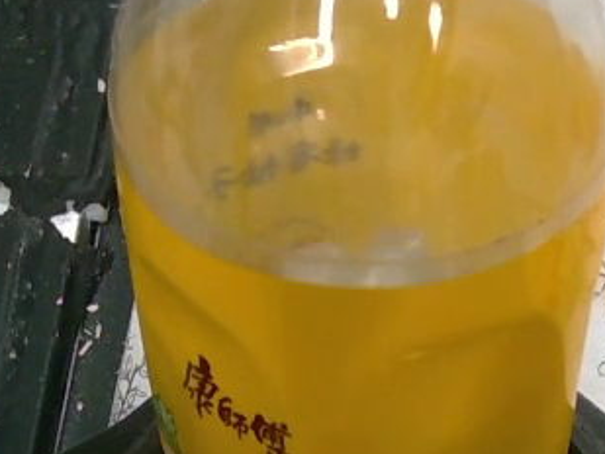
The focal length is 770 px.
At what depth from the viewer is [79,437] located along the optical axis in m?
0.246

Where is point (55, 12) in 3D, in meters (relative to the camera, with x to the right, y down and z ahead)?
(-0.082, -0.071, 0.272)

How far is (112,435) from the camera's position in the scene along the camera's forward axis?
10.7 centimetres

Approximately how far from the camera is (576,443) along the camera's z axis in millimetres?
99

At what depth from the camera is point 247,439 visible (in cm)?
7.5

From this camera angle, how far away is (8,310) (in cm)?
25.6

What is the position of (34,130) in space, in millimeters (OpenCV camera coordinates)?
(-87, -31, 265)

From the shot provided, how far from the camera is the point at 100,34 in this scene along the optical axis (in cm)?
26.9

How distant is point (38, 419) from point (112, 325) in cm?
3.8

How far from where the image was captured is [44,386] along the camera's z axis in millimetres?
251

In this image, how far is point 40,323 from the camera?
0.835 feet

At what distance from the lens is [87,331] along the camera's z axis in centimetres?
25.4

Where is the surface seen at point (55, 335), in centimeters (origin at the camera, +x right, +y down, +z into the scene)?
(-7.9, 3.5, 25.4)
